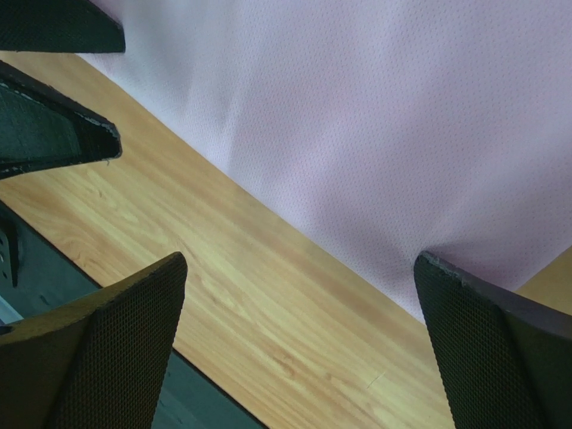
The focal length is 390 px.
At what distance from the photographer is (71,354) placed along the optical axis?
0.078 metres

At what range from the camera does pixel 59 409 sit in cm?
7.5

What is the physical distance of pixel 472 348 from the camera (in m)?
0.097

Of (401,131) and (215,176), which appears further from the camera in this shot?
(215,176)

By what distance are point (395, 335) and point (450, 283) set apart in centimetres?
6.5

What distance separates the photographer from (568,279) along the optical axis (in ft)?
0.408

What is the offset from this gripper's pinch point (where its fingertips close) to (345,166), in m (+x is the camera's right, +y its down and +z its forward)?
(0.017, -0.036, 0.004)

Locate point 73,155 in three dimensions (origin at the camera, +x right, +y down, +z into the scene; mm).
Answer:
(-67, -19, 124)

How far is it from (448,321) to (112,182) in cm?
20.9

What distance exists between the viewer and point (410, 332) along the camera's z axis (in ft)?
0.539

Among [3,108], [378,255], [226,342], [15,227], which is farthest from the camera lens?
[15,227]

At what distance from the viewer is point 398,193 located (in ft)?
0.477

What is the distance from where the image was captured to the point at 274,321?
20.7 cm

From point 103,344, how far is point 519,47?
13.9 centimetres

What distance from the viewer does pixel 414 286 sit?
15.4 centimetres

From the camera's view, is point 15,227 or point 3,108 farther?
point 15,227

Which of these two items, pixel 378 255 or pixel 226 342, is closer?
pixel 378 255

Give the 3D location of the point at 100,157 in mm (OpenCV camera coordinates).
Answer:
(-61, -19, 129)

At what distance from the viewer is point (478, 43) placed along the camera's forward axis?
4.56 inches

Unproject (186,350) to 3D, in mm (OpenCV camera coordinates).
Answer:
(-67, 92, 263)

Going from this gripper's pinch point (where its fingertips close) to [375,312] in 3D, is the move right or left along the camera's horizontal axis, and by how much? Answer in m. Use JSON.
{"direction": "right", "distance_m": 0.033}

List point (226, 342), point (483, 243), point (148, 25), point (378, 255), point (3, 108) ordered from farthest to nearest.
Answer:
point (226, 342) → point (148, 25) → point (378, 255) → point (483, 243) → point (3, 108)

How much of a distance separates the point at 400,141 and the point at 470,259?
1.99 inches

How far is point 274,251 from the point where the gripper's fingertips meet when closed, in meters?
0.043

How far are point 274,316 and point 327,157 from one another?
0.095 metres

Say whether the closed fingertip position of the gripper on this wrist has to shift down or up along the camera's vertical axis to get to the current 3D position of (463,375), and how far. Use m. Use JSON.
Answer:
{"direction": "down", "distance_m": 0.028}
